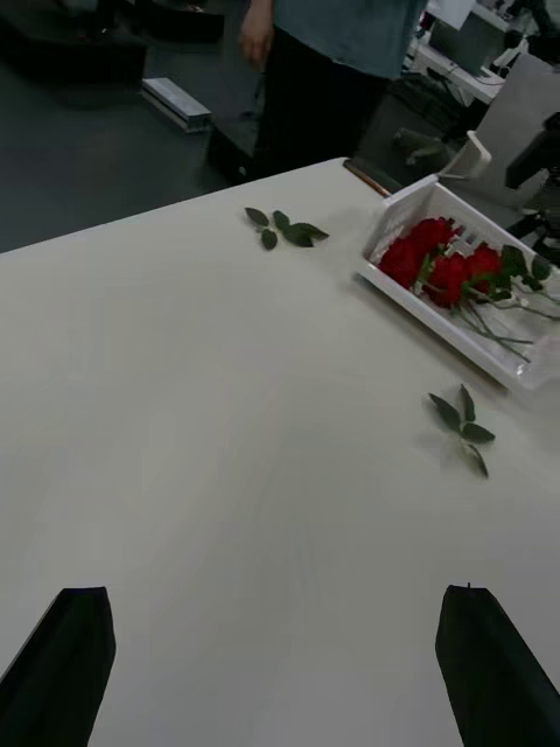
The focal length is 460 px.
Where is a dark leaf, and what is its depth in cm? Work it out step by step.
Pixel: (448, 413)
Opposite edges: (440, 398), (458, 432)
Size in the image = sqrt((458 - 440)^2 + (432 - 398)^2) = 38 px
Actual size: about 5.0 cm
Distance from the camera = focal length * actual size / size in the image = 460 * 5.0 / 38 = 60.5 cm
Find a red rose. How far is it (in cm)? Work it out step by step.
Pixel: (448, 276)
Opposite edges: (437, 305), (458, 253)
Size in the image = sqrt((458 - 437)^2 + (305 - 253)^2) = 56 px
Actual size: about 8.9 cm
Distance from the camera = focal length * actual size / size in the image = 460 * 8.9 / 56 = 73.1 cm
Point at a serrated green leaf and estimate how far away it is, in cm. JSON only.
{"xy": [467, 403], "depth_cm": 64.8}
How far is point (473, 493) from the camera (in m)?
0.551
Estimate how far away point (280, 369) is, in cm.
56.1
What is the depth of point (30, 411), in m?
0.411
